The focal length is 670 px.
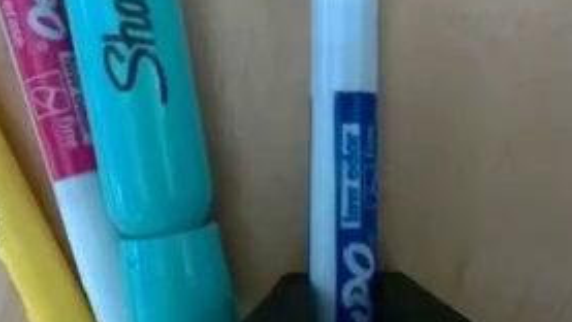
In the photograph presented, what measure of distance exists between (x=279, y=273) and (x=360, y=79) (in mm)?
35

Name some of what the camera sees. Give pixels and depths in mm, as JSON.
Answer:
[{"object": "teal Sharpie", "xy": [126, 56], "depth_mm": 94}, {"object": "blue Expo marker", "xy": [345, 120], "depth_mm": 97}, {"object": "pink Expo marker", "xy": [25, 38], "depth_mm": 103}]

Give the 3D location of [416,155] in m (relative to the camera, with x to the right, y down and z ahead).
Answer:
(0.020, -0.001, 0.106)

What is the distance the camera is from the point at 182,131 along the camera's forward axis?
97 millimetres

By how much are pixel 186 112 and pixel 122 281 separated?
2.9cm

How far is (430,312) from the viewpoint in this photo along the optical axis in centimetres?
8.7

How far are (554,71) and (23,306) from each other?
0.10 metres

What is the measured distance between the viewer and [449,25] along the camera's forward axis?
102 millimetres

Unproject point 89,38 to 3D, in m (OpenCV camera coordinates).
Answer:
(-0.028, -0.017, 0.094)

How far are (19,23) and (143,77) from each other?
0.080 feet

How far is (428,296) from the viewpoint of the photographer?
3.67 inches

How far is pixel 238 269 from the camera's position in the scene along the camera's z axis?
0.364 feet

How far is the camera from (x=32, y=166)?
0.11 metres

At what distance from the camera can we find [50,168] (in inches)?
4.16

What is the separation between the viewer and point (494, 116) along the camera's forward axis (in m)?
0.10
